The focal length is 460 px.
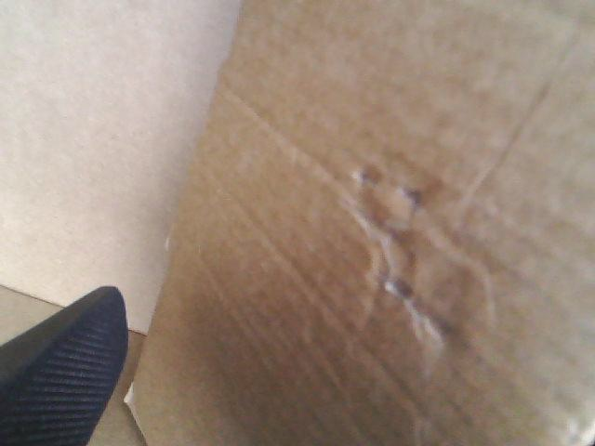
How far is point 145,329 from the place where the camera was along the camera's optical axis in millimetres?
185

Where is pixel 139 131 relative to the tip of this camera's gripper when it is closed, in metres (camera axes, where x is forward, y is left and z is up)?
(0.041, 0.057, 0.057)

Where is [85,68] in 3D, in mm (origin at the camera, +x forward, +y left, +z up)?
(158, 72, 45)

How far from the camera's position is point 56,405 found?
90 mm

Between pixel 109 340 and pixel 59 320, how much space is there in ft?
0.06

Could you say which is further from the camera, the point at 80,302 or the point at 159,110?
the point at 159,110

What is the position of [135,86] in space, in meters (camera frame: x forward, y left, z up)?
(0.159, 0.055, 0.039)

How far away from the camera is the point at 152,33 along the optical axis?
6.06 inches

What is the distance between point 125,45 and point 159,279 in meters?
0.09

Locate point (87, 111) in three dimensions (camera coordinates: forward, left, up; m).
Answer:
(0.162, 0.073, 0.031)

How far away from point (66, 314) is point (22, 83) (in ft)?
0.33

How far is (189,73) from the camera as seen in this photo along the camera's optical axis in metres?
0.16

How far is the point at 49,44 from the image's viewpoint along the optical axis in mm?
156

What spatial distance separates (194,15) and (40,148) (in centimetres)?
7.4

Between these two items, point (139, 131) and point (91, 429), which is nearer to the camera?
point (91, 429)

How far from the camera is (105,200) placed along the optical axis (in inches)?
6.74

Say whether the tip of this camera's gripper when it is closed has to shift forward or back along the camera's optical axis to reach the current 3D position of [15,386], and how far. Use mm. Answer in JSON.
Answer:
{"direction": "back", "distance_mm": 46}

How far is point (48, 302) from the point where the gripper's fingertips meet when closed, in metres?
0.12

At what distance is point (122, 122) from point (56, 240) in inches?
2.12

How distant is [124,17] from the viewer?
0.15 meters

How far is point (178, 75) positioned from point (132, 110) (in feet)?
0.07

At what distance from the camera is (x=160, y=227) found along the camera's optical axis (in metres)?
0.17

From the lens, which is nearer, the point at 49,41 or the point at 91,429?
the point at 91,429

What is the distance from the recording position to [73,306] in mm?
104
